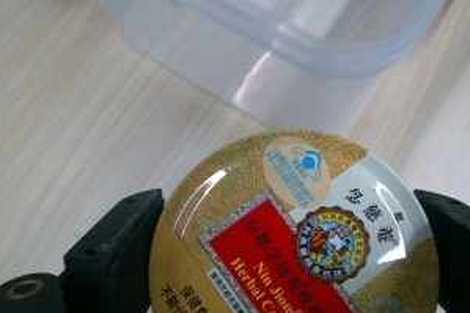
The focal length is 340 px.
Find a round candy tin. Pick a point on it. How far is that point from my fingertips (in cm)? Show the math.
Where the fingertips would meet: at (285, 211), depth ≈ 11.4 cm
Round candy tin: at (294, 268), depth ≈ 7.5 cm
Forward = object depth - fingertip depth = 7.5 - 11.4 = -3.9 cm
Right of the fingertips ≈ -0.1 cm
Down from the fingertips ≈ 1.0 cm
Distance = √(forward² + right² + down²) = √((-3.9)² + (-0.1)² + 1.0²) = 4.0 cm
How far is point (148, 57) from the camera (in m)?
0.23
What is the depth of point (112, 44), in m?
0.23
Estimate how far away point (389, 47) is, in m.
0.23
